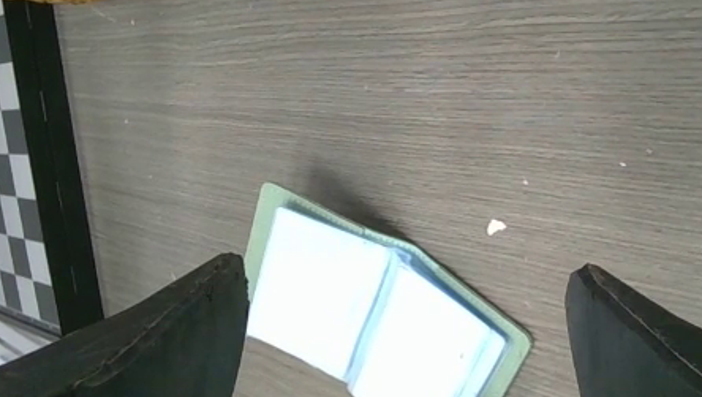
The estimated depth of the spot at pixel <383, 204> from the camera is 35.4 cm.
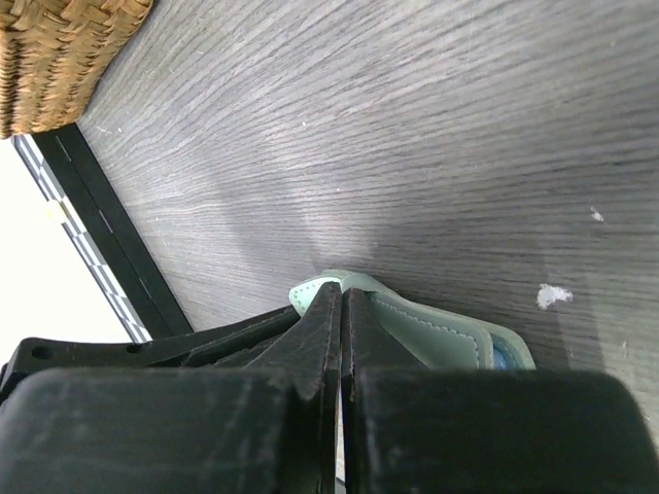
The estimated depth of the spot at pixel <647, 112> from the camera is 7.8 cm.
